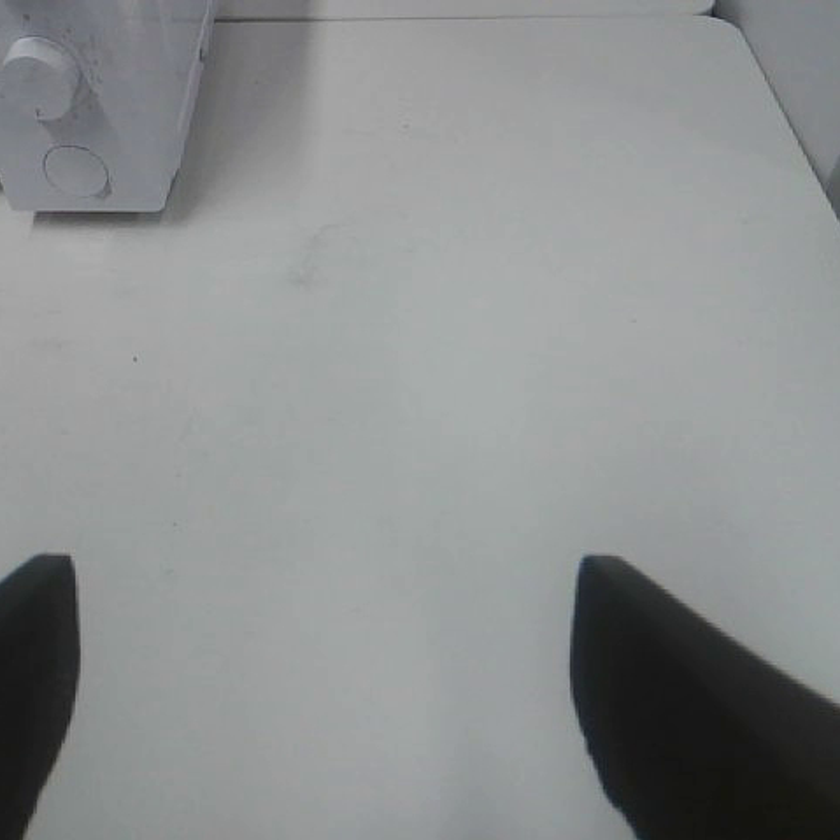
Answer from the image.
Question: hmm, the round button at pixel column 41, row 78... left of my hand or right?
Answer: left

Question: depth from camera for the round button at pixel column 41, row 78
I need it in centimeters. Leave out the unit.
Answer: 43.3

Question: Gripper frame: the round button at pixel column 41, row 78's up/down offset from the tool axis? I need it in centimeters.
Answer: up: 5.9

